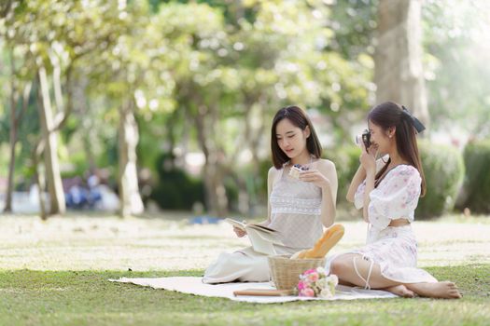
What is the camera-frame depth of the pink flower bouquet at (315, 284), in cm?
593.8
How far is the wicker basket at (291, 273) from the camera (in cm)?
619.5
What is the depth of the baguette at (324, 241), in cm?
612.9
